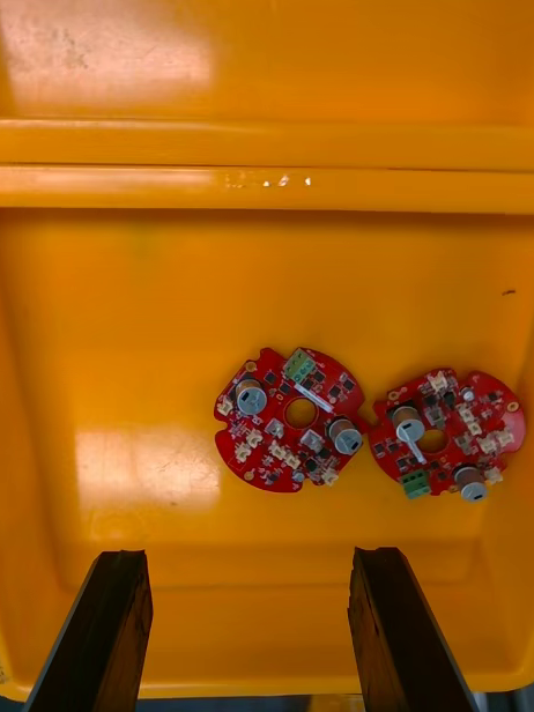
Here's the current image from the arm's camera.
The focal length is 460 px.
Looking through the camera, the yellow plastic bin at x=127, y=338 is about 0.26 m away.
Taking the surface at x=388, y=188 as the reference, the surface at x=503, y=304 is farther away by 0.09 m.
Looking through the camera, the surface at x=200, y=229 is about 0.23 m away.
The camera sees the surface at x=45, y=188 at a depth of 0.16 m.
The camera's distance to the surface at x=380, y=388 comes out to 0.28 m.
From the lens, the surface at x=108, y=194 is about 0.17 m away.
The estimated depth of the surface at x=227, y=551 from the camera is 0.32 m.
